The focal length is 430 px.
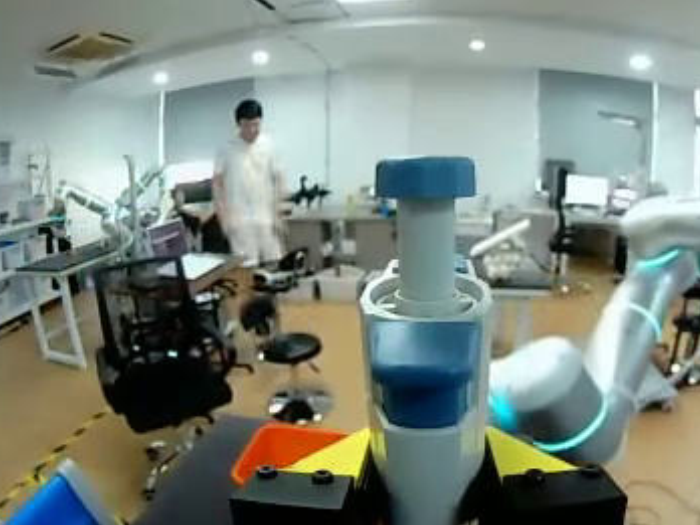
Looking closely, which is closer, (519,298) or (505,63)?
(519,298)

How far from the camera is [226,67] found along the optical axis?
15.320ft

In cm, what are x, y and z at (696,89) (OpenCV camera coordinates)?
(446.0, -240.2, 393.3)

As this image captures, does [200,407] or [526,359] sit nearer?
[526,359]

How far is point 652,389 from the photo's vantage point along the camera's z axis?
1.84 meters

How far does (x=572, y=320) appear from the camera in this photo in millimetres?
3178

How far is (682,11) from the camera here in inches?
82.89

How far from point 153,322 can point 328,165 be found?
392.5cm

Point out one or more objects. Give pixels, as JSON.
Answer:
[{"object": "pipette", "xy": [425, 413]}]

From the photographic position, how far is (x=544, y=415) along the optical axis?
40.1 cm

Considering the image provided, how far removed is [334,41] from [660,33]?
3.15 metres

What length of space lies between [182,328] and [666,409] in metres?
2.53

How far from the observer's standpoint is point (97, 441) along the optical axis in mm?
1872

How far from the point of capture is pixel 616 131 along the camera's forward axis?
4.48 m

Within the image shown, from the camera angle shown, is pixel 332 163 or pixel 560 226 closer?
pixel 560 226

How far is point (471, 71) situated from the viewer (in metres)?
4.68

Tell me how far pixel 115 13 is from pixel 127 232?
5.869 feet

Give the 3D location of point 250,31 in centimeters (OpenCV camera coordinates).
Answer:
(-102.4, -216.5, 356.3)
